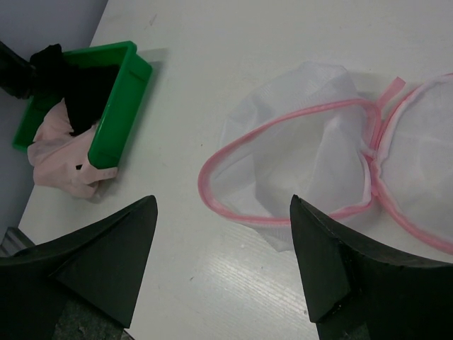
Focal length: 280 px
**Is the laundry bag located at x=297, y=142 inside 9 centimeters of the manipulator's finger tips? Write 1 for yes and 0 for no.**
0

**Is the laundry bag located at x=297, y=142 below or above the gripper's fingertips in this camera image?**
above

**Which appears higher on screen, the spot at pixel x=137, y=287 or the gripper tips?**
the gripper tips

